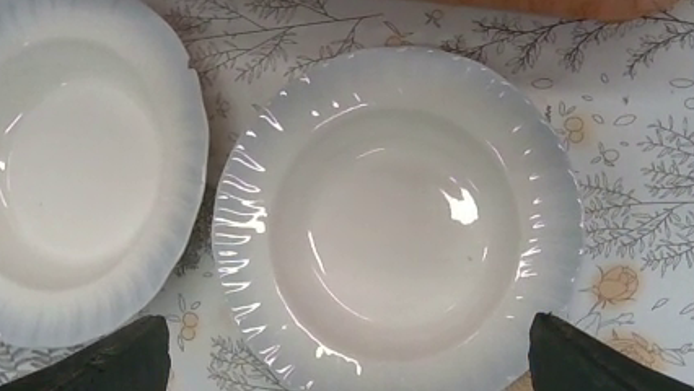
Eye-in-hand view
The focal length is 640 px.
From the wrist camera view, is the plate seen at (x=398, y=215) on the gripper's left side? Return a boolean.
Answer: False
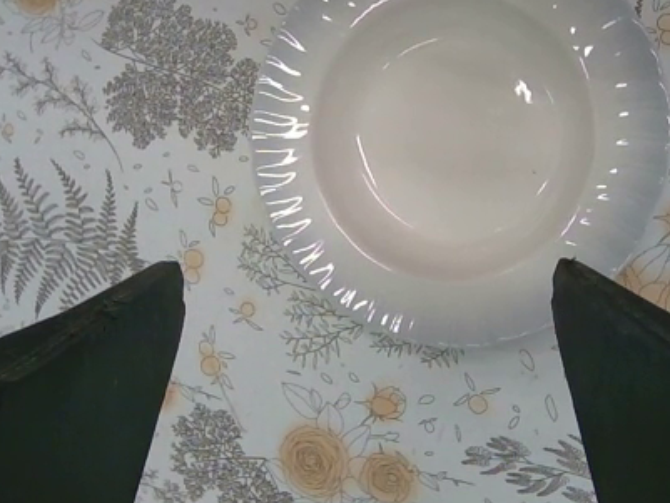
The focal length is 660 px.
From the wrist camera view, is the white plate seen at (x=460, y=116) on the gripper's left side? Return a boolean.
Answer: False
